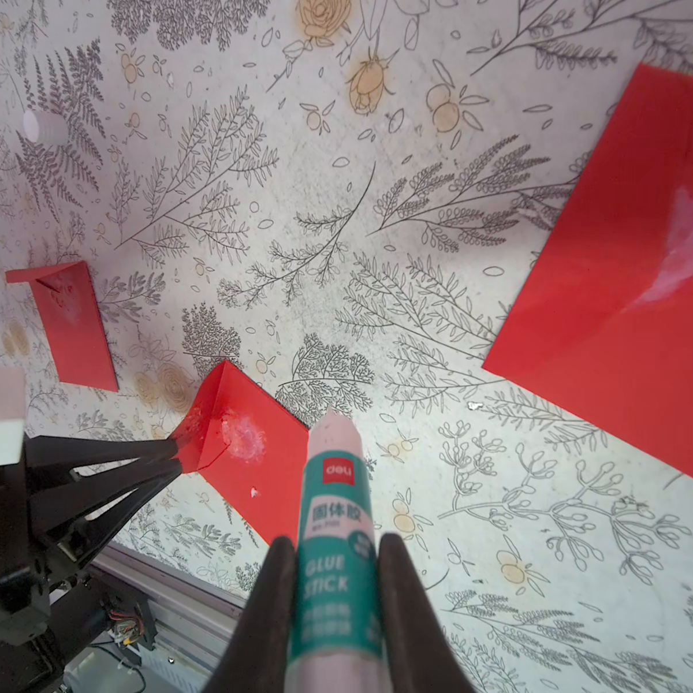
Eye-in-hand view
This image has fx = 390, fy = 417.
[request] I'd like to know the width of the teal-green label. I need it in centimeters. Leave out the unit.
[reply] 1.6
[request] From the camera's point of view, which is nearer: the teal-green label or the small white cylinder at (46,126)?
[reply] teal-green label
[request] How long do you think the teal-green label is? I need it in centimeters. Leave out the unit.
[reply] 4.2
